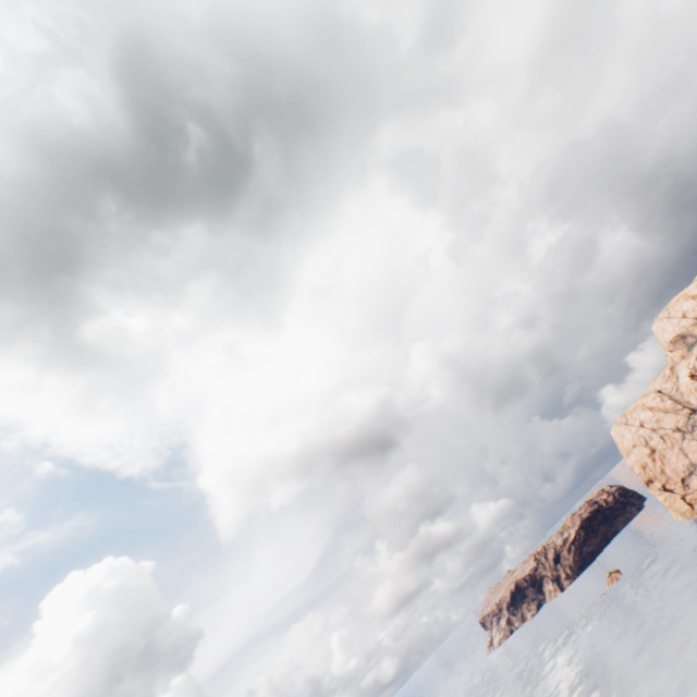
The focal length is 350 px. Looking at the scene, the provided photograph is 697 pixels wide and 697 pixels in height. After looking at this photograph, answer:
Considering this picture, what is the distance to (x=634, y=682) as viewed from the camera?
199 ft

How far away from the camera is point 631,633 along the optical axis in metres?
74.3

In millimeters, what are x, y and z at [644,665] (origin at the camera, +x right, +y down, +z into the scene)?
(52630, 56507, 62031)

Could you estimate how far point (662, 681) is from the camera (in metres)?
55.2

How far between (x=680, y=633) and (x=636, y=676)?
1083 cm

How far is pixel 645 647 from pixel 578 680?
797 inches

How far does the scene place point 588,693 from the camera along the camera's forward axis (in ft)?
229

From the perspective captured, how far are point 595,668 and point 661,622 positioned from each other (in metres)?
18.6

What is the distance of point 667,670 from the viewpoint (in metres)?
56.4

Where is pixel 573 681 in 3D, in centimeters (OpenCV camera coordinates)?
(5058, 7482, 7838)

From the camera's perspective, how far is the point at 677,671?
54.2 metres

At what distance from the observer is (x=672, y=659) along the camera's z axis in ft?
188

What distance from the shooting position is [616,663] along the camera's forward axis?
69562mm

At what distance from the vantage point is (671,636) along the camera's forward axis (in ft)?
204

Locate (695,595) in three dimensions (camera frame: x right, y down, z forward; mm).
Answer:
(65877, 46848, 66188)

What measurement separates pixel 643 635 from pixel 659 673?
15733 mm
